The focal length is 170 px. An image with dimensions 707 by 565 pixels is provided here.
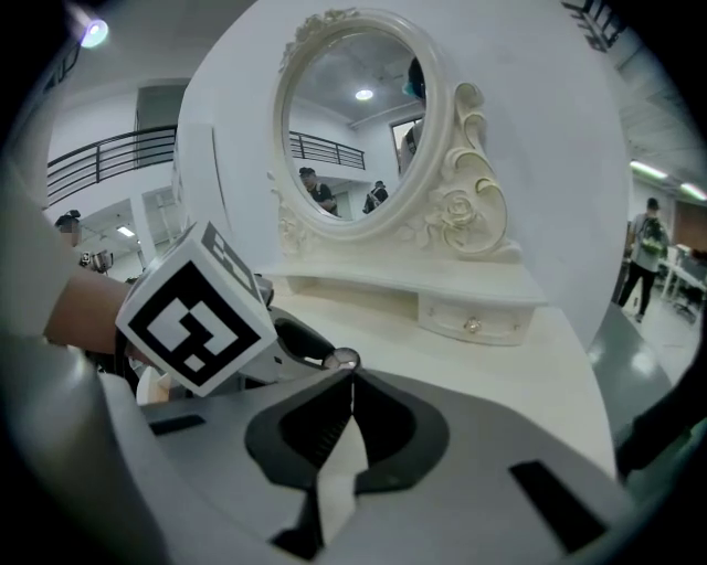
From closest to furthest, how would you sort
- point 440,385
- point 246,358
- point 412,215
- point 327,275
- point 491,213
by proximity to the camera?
point 246,358 < point 440,385 < point 491,213 < point 412,215 < point 327,275

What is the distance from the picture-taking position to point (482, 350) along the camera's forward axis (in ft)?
0.660

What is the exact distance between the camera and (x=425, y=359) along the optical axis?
0.218 m

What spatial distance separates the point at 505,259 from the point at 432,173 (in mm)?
204

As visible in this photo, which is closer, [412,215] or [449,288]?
[449,288]

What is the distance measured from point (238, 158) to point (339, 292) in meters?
0.910

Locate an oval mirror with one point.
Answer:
(359, 128)

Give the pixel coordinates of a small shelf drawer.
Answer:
[474, 321]

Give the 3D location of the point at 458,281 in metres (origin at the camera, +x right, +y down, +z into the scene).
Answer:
(0.150, -0.003, 0.220)

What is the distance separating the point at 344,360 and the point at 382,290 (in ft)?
0.819

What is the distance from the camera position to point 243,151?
23.62 inches

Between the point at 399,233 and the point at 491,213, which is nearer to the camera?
the point at 491,213

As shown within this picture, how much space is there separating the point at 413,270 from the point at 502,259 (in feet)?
0.551

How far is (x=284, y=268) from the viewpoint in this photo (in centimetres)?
47.8

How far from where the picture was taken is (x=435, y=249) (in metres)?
0.313

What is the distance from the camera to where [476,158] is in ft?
0.660

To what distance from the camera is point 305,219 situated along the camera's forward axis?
0.474 meters

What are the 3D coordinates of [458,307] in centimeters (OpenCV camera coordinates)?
(14.5, 3.3, 21.2)

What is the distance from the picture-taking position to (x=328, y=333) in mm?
312
